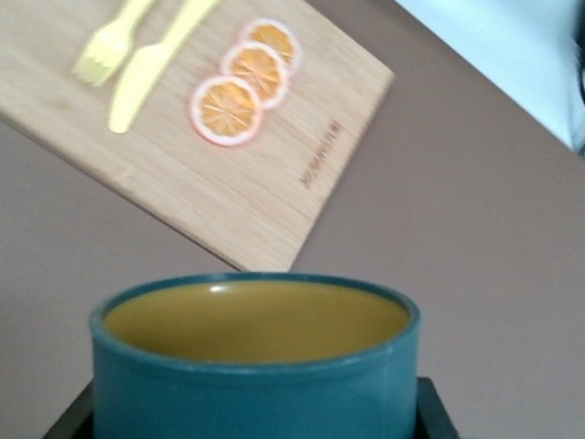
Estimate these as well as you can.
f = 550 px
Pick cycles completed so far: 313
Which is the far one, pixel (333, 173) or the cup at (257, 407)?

pixel (333, 173)

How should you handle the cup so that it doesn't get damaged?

Grip it firmly but gently, and keep it upright.

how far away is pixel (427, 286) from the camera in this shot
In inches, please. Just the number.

19.9

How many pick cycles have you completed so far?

313 pick cycles

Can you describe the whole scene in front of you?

A cup, teal outside and mustard yellow inside, is close to my camera, with dark parts of my gripper showing on either side of it. Beyond it, a light wooden board on a brownish-grey surface has a yellow fork, a yellow knife and three orange citrus slices on it. A pale, bright area fills the upper right corner.

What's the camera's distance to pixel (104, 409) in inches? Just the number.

4.4

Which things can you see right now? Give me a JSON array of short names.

["teal cup", "wooden board", "yellow fork", "yellow knife", "three citrus slices", "brownish-grey surface"]

